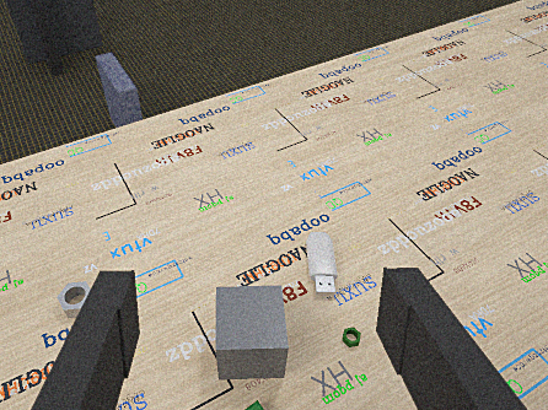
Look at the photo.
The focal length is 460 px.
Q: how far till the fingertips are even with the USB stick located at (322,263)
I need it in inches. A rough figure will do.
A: 5in
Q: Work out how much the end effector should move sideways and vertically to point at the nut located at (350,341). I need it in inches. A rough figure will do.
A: 2in to the right, 4in down
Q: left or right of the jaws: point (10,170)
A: left
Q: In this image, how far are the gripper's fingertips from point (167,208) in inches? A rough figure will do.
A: 8in
